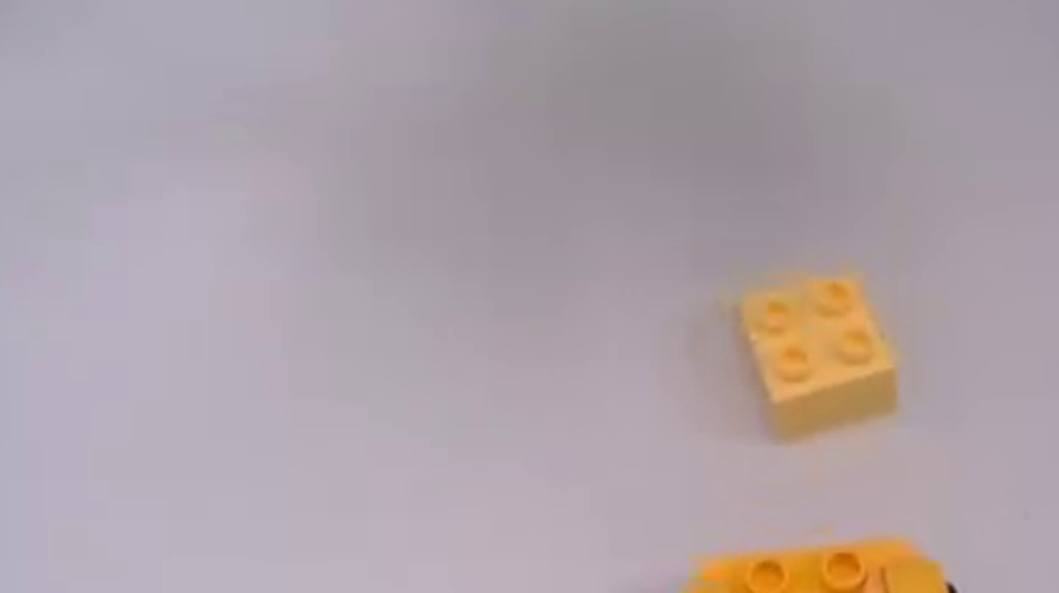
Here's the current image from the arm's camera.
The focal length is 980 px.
Q: Could you tell me the width of the paler yellow block at pixel (824, 356), in cm? Return JSON.
A: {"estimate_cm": 3.2}
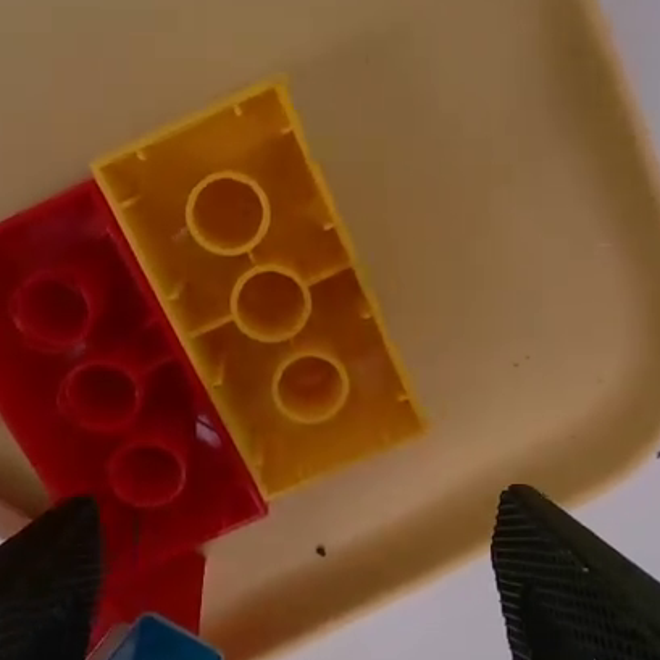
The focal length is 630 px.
Q: Could you tell me the width of the yellow plastic block at pixel (221, 202), in cm? Return JSON.
A: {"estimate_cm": 3.1}
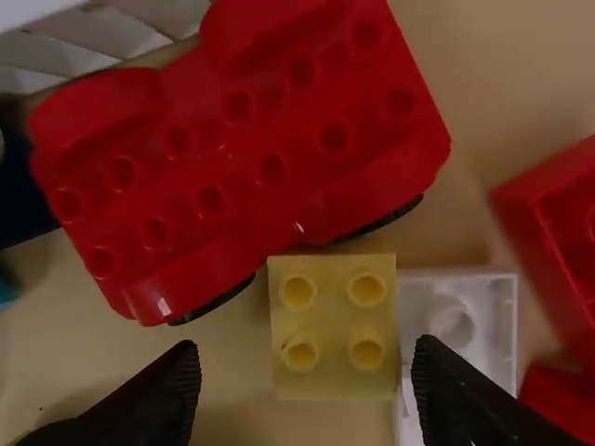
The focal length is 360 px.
Q: Could you tell me the width of the pale yellow block at pixel (333, 325), in cm? Return JSON.
A: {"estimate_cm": 3.1}
